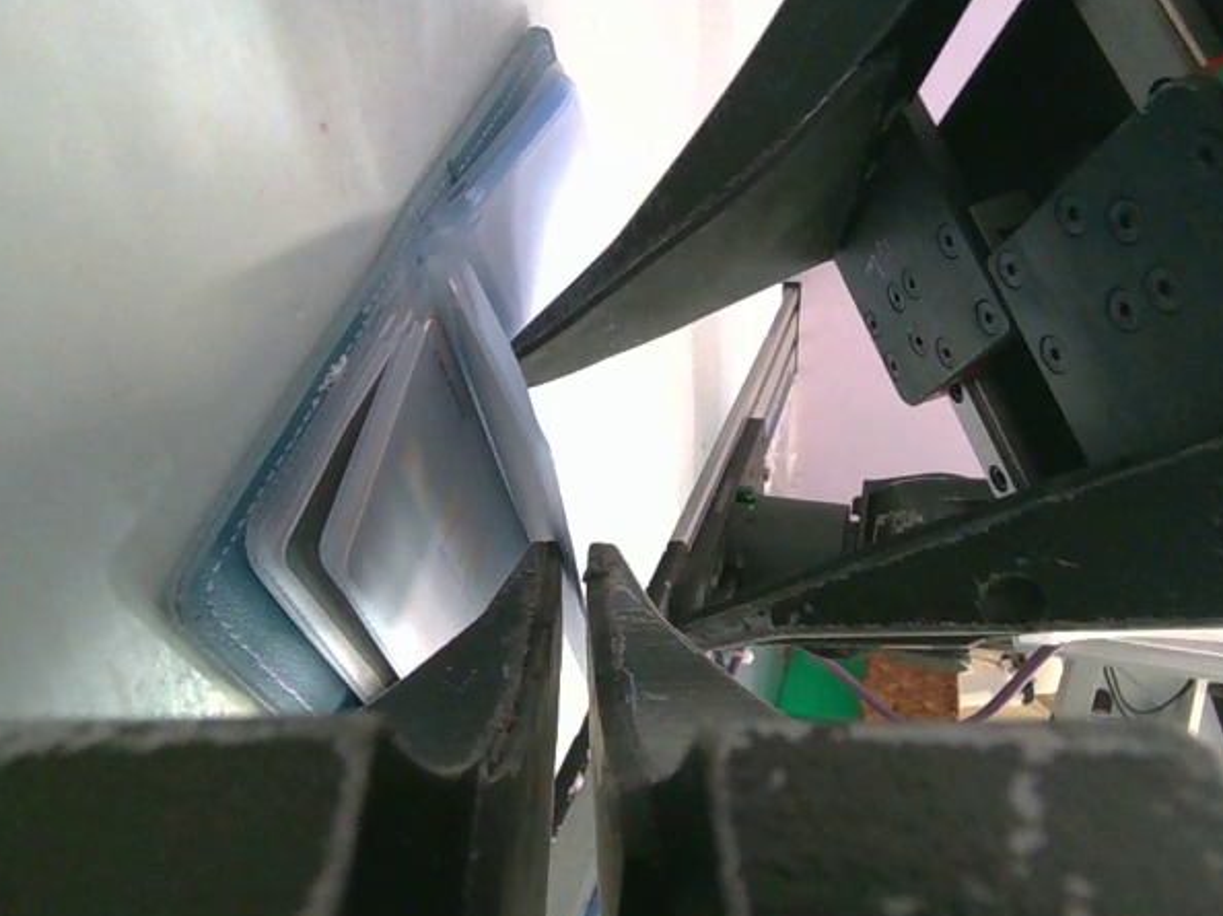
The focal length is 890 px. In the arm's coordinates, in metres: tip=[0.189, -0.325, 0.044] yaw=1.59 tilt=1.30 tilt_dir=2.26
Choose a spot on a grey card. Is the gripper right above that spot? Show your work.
Grey card: pixel (425, 503)
Where the gripper would land: (572, 561)
Gap right in the picture ≈ 0.005 m (measured in the arm's xy plane; from this camera angle, the point appears left of the landing spot)
Gap up in the picture ≈ 0.006 m
Picture right, in the arm's axes = (cos(yaw), sin(yaw)) = (cos(1.59), sin(1.59)) = (-0.019, 1.000)
Picture up, in the arm's axes = (-sin(yaw), cos(yaw)) = (-1.000, -0.019)
Move = gap right × picture right + gap up × picture up = 0.005 × (-0.019, 1.000) + 0.006 × (-1.000, -0.019) = (-0.006, 0.005) m
Target = tip + move = (0.189, -0.325) + (-0.006, 0.005) = (0.183, -0.320) m
Length of the move = √((-0.006)² + 0.005²) = 0.008 m
Lined up (within 0.02 m)? 0.008 < 0.02, so yes
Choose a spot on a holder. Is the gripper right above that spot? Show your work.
Holder: pixel (241, 597)
Where the gripper would land: (572, 561)
Gap right in the picture ≈ -0.038 m
Gap up in the picture ≈ 0.004 m
Picture right, in the arm's axes = (cos(yaw), sin(yaw)) = (cos(1.59), sin(1.59)) = (-0.019, 1.000)
Picture up, in the arm's axes = (-sin(yaw), cos(yaw)) = (-1.000, -0.019)
Move = gap right × picture right + gap up × picture up = -0.038 × (-0.019, 1.000) + 0.004 × (-1.000, -0.019) = (-0.003, -0.038) m
Target = tip + move = (0.189, -0.325) + (-0.003, -0.038) = (0.186, -0.363) m
Length of the move = √((-0.003)² + (-0.038)²) = 0.038 m
Lined up (within 0.02 m)? 0.038 ≥ 0.02, so no
